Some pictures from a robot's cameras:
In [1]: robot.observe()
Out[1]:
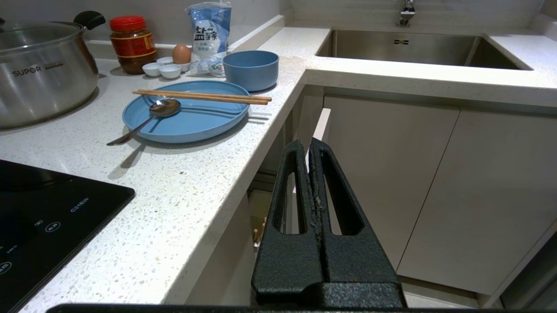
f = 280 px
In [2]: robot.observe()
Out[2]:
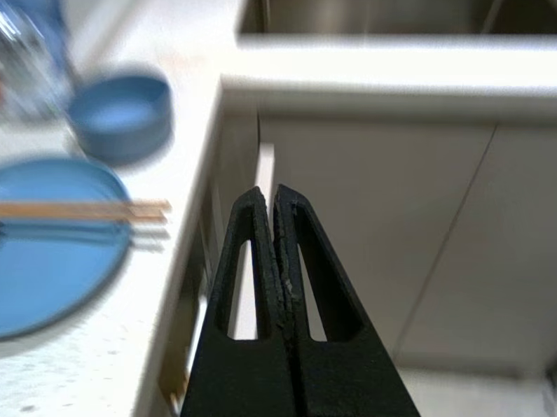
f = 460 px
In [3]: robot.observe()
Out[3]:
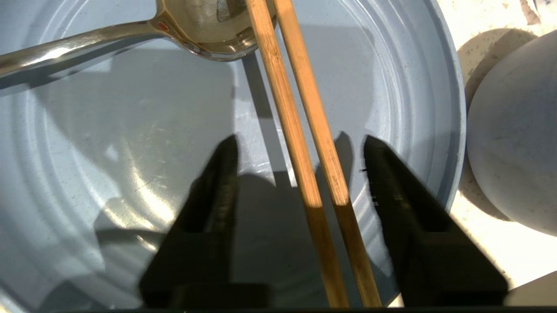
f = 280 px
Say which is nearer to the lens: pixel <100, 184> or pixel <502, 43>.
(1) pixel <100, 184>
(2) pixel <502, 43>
(1)
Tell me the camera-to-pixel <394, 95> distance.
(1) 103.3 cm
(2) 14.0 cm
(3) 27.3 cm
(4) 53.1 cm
(2)
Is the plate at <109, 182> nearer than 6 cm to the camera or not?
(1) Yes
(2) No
(2)
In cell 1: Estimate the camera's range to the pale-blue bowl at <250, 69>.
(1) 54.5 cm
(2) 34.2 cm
(1)
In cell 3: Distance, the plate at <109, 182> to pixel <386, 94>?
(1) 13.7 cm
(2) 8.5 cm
(1)
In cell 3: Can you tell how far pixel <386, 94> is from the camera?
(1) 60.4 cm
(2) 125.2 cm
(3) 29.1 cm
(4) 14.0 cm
(4)
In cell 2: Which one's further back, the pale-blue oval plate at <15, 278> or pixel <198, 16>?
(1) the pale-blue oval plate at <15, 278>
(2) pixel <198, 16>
(2)
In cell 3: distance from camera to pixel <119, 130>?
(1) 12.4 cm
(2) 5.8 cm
(1)
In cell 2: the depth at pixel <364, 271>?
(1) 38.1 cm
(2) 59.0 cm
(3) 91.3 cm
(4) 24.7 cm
(3)
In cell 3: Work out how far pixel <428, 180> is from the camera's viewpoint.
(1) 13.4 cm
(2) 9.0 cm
(1)
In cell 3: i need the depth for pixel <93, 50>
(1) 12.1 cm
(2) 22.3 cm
(1)
